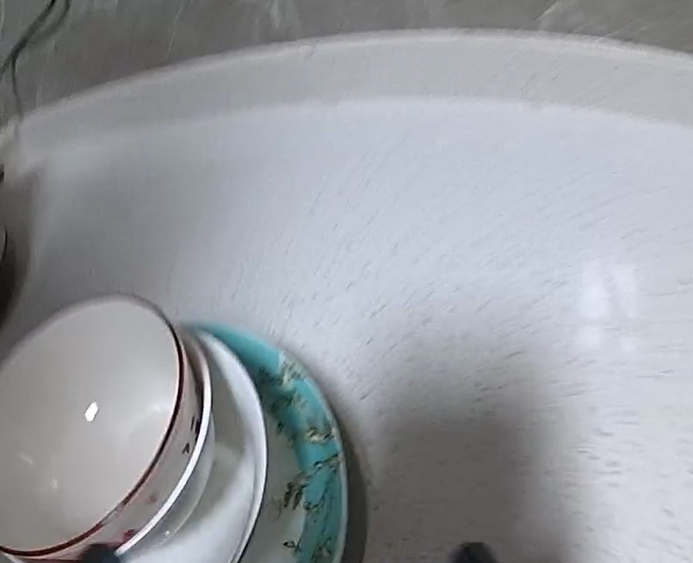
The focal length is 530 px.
Operator: Depth estimate for the point at (673, 388), please.
A: 131 millimeters B: 230 millimeters C: 403 millimeters
Robot: B: 230 millimeters
Operator: Which has the larger distance to the camera, the point at (671, 491) or the point at (230, 75)?
A: the point at (671, 491) B: the point at (230, 75)
Robot: B: the point at (230, 75)
Operator: What's the camera depth reading for the point at (336, 318)?
A: 487 millimeters B: 193 millimeters C: 307 millimeters
Robot: C: 307 millimeters
Operator: If you measured from the camera, would the point at (244, 124) or the point at (514, 26) be closer?
A: the point at (514, 26) B: the point at (244, 124)
Robot: A: the point at (514, 26)
Operator: Camera distance of the point at (487, 258)?
A: 311 millimeters B: 595 millimeters
Robot: A: 311 millimeters
Operator: What is the Euclidean distance between the point at (673, 388) and the point at (244, 124)?
A: 411 millimeters B: 226 millimeters
Robot: A: 411 millimeters
